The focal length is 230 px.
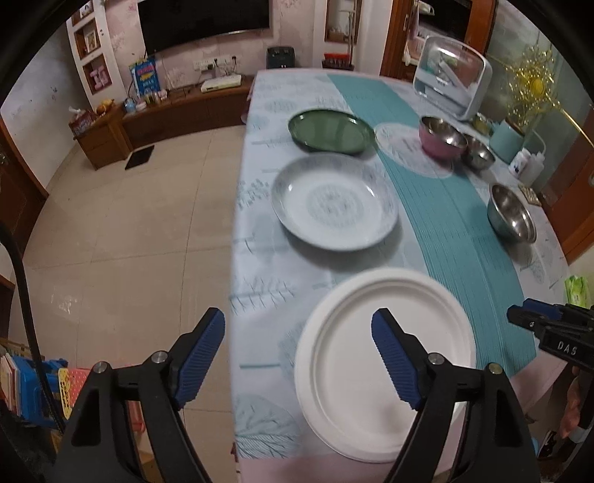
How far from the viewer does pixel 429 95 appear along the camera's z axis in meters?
0.575

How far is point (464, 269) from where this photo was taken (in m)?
0.278

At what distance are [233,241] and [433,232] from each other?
0.970 feet

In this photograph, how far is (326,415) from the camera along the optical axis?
0.182 metres

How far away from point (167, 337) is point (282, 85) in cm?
112.2

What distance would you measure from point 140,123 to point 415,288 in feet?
7.195

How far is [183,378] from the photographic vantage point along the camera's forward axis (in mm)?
67

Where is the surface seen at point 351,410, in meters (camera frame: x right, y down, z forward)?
(0.058, 0.167, 0.193)

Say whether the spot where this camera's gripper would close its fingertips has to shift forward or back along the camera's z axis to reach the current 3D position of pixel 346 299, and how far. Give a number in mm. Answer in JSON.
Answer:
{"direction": "forward", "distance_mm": 110}

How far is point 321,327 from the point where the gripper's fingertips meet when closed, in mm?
106

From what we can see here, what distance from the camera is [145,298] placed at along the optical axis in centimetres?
98.3

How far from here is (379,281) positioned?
0.250 m

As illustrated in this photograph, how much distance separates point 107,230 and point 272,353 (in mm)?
1603

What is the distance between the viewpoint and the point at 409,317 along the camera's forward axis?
244 mm

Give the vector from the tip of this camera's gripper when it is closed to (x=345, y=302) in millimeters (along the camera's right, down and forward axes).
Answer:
(54, 20, 110)

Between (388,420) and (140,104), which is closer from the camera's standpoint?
(388,420)

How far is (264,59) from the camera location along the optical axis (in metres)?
1.414

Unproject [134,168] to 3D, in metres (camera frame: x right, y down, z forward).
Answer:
(-1.337, -0.690, 1.466)

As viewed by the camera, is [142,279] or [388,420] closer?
[388,420]

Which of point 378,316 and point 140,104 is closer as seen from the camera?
point 378,316

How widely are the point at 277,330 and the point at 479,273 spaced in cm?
31.6

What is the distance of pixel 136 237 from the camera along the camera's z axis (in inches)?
45.29

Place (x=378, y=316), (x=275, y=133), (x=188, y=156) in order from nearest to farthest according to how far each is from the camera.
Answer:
(x=378, y=316) < (x=275, y=133) < (x=188, y=156)

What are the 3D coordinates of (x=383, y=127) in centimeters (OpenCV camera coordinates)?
(20.4, -28.7, 45.1)

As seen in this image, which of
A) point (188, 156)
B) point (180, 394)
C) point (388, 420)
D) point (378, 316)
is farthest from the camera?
point (188, 156)

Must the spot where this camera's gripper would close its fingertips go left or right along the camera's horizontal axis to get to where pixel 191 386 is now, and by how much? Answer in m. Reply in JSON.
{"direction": "left", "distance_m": 0.040}

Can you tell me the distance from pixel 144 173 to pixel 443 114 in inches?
74.54
